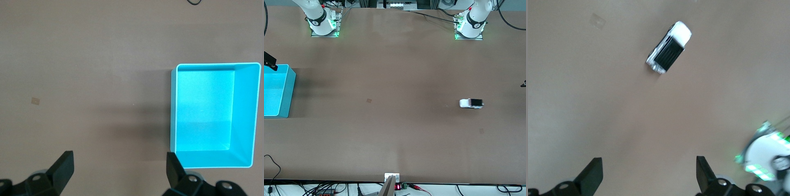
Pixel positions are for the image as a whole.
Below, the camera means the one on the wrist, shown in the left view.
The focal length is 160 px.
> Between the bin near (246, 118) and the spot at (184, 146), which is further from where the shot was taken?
the spot at (184, 146)
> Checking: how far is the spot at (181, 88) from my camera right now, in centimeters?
roughly 55.8 centimeters
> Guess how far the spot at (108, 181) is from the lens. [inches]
roughly 23.9 inches
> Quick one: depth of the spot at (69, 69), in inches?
roughly 22.0 inches
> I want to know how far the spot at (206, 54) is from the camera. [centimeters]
roughly 54.6 centimeters
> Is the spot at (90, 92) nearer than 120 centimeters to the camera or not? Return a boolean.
true
